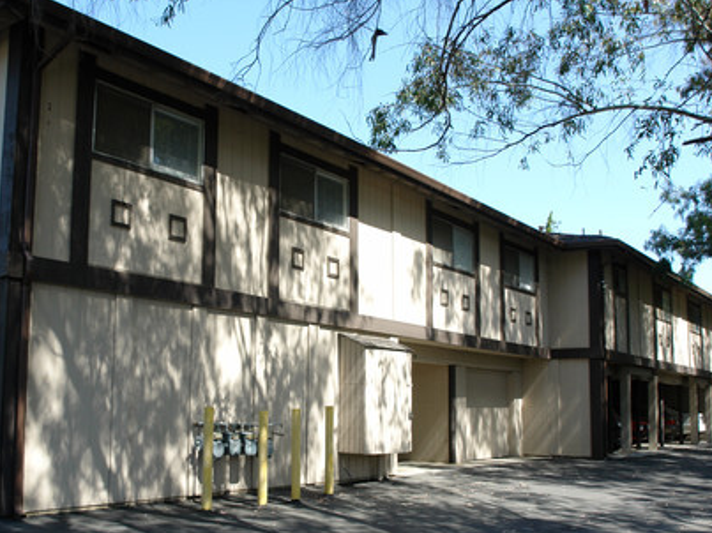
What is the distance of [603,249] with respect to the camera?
72.1 feet

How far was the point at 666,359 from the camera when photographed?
27713 millimetres

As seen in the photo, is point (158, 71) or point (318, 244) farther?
point (318, 244)

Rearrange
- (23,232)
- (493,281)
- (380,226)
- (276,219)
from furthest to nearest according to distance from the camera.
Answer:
(493,281)
(380,226)
(276,219)
(23,232)

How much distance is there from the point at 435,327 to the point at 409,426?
3150mm

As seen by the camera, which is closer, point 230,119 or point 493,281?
point 230,119

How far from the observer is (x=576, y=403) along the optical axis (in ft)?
70.4

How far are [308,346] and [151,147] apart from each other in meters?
4.20

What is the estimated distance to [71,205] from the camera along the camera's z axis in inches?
372

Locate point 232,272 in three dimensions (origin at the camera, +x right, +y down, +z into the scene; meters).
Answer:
(-1.80, 0.09, 11.77)

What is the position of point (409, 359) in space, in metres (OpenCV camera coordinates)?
(0.92, 1.63, 14.36)

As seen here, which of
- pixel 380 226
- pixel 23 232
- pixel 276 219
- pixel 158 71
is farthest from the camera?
pixel 380 226

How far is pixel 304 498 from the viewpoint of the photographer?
1162cm

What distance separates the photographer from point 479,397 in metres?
20.1

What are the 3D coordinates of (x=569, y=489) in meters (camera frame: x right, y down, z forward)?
(3.70, 3.89, 14.40)

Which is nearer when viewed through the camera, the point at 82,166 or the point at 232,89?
the point at 82,166

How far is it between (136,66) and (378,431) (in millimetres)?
6800

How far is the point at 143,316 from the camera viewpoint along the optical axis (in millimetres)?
10313

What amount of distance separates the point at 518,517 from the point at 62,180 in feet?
23.9

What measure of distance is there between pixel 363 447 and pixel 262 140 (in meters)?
5.13

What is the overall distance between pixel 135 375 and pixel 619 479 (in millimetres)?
10686

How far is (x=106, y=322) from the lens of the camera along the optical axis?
978cm

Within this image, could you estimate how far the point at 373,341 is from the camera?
13.9 meters
